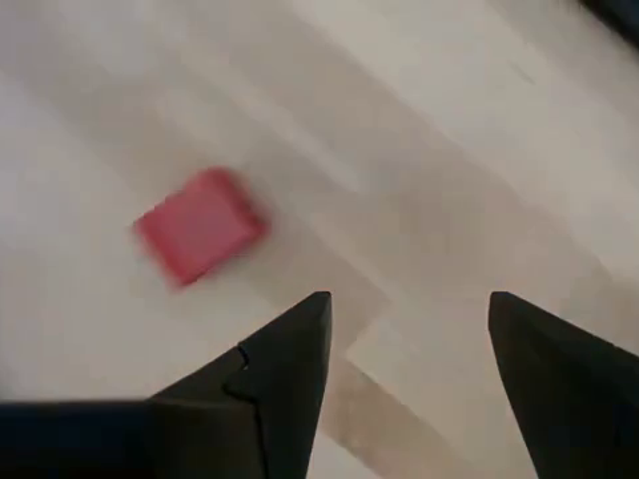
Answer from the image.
Would you mind estimating how wide the red charger block is?
(a) 6.1 centimetres
(b) 9.0 centimetres
Answer: a
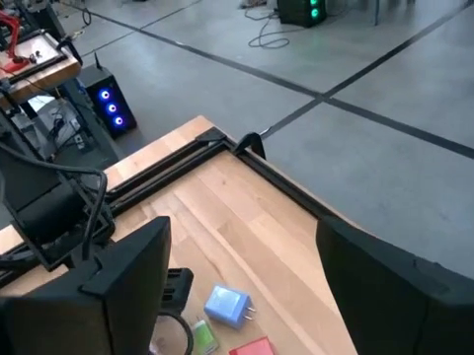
Would you mind estimating how wide the light-blue plug block is?
(a) 15.1 centimetres
(b) 3.5 centimetres
(c) 5.7 centimetres
(d) 9.3 centimetres
Answer: c
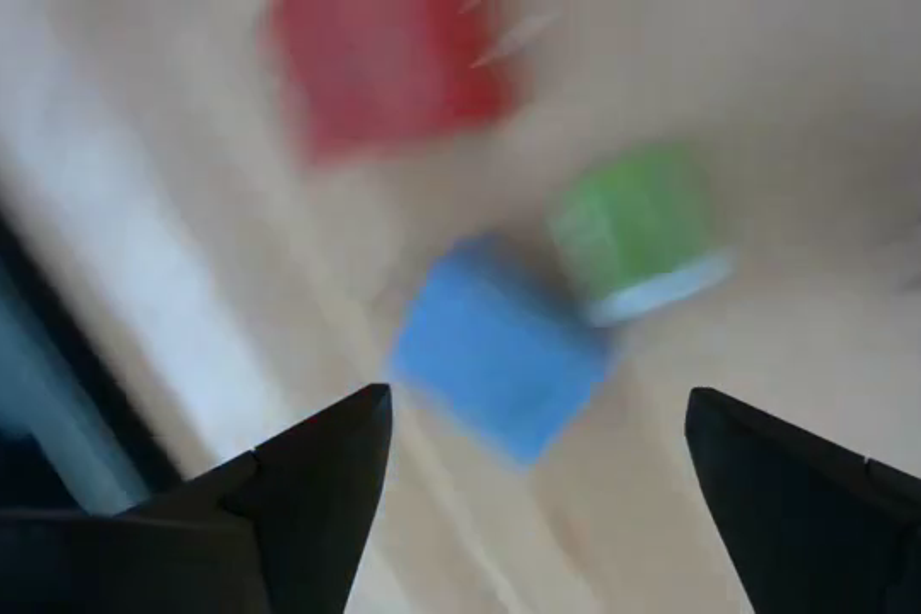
Would you mind estimating how wide the blue plug block is?
(a) 2.1 centimetres
(b) 5.5 centimetres
(c) 1.3 centimetres
(d) 3.4 centimetres
Answer: b
